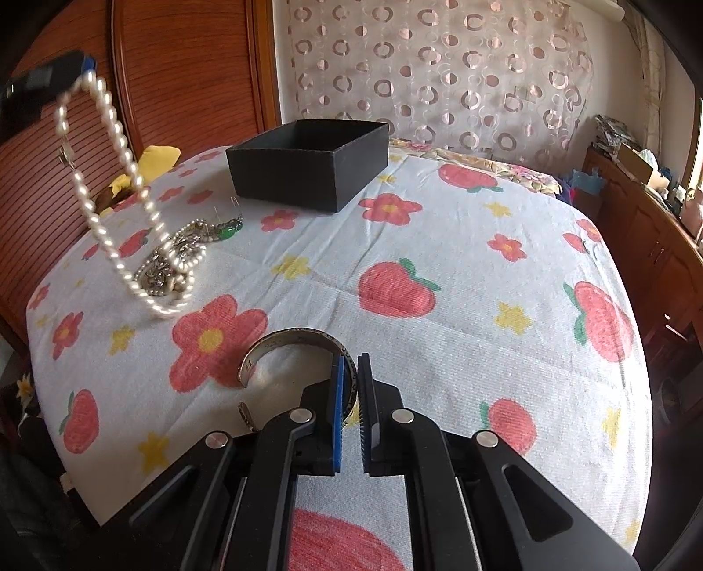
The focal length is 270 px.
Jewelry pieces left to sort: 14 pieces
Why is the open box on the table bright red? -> The open box on the table is actually black, not bright red.
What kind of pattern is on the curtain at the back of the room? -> The curtain has a pattern of rings or circles on it.
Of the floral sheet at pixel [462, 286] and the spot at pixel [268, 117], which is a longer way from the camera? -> The spot at pixel [268, 117].
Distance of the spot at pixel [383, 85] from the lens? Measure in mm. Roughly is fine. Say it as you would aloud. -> One thousand five hundred thirty-five millimetres.
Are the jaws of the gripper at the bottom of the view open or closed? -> The jaws are nearly closed, with only a narrow gap between them.
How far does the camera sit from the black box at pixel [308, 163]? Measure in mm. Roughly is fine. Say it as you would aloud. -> One hundred ninety-seven millimetres.
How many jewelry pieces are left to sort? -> There are 14 pieces left to sort.
